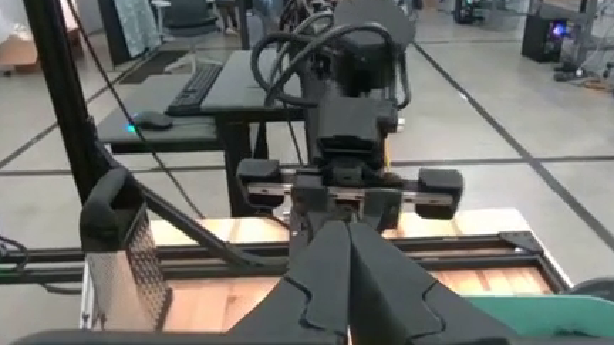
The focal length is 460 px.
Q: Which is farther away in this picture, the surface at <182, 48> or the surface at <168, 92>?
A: The surface at <182, 48>
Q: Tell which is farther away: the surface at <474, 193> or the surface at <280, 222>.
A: The surface at <474, 193>
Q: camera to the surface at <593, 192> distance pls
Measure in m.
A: 2.68 metres
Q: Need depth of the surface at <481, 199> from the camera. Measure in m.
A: 2.65 metres
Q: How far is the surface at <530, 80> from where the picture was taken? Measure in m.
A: 4.63 metres
